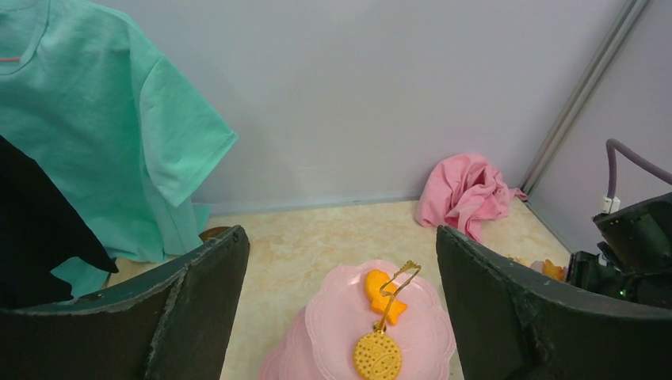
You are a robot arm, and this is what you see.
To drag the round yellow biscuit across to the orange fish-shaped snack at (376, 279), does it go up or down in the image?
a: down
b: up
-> b
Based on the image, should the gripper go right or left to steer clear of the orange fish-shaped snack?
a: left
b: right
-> a
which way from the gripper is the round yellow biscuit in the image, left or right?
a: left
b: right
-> b
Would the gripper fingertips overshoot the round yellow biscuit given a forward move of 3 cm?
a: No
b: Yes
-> b
